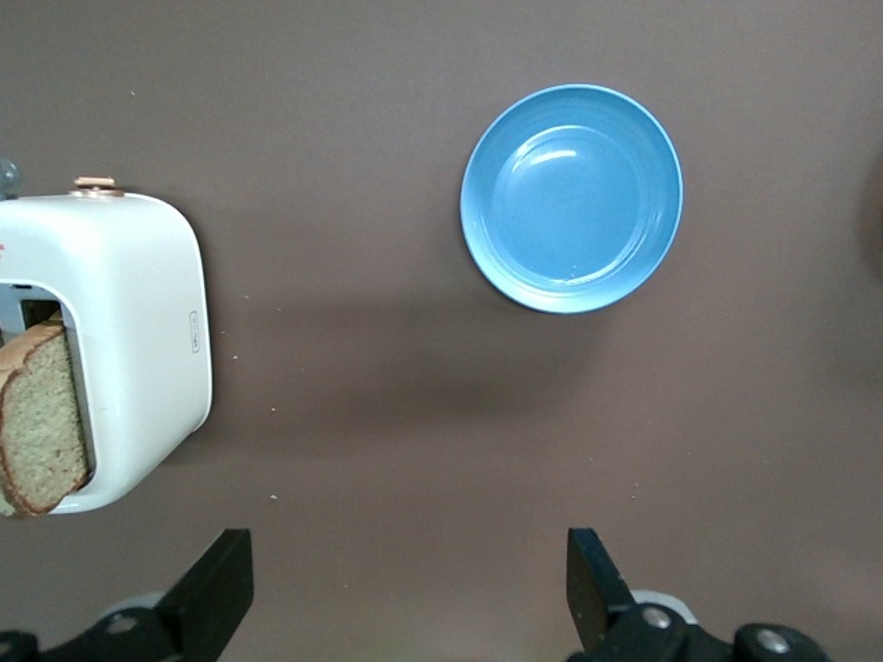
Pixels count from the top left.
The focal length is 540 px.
Looking at the picture, is the white toaster down or up from the blue plate at (573,197)? Just say which.

Down

To bring the white toaster to the blue plate at (573,197), should the robot move it toward the left or the right side of the image?

Right

To get to the blue plate at (573,197), must the brown bread slice move right or left in the picture?

Right

On screen, must the blue plate at (573,197) move down or up to reach the brown bread slice?

Down

Is the blue plate at (573,197) a place that the brown bread slice reaches by moving closer to the camera or farther from the camera?

Farther

Is the blue plate at (573,197) too wide to grasp if the fingers open to 10 centimetres? Return a boolean.

True

